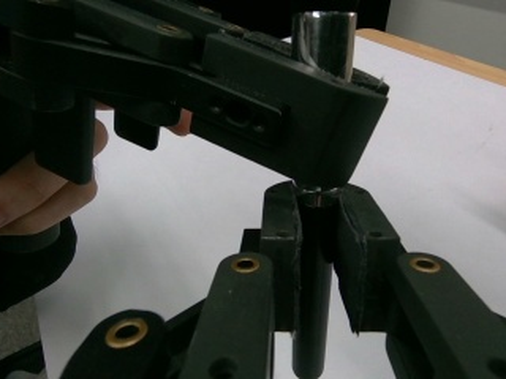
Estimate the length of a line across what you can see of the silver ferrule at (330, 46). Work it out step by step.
True span ≈ 1.3 cm
Endpoints: (293, 46), (353, 46)
Span in pixels = 353 - 293 = 60 px
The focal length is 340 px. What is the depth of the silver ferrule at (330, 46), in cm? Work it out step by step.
Depth = focal length × true span / span in pixels = 340 × 1.3 / 60 = 7.4 cm
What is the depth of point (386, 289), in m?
0.076
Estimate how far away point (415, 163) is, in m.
0.305
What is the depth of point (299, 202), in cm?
9.2
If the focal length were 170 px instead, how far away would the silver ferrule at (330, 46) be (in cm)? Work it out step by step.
Depth = focal length × true span / span in pixels = 170 × 1.3 / 60 = 3.7 cm
